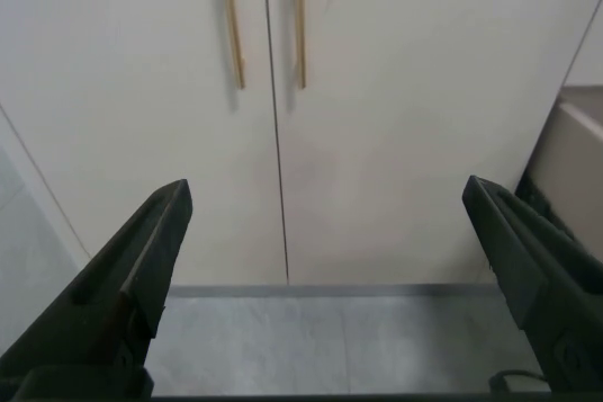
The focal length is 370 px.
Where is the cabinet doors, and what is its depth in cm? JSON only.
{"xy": [395, 146], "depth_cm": 58.3}
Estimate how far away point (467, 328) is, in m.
0.837
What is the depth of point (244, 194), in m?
0.639
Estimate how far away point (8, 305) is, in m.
0.598
